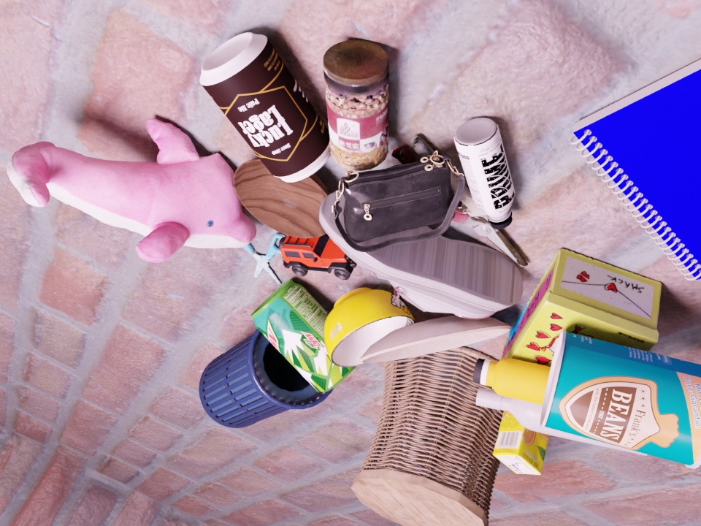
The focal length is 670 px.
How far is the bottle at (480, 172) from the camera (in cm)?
62.8
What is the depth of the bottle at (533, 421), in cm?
77.0
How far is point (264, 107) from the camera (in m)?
0.589
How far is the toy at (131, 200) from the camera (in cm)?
73.9
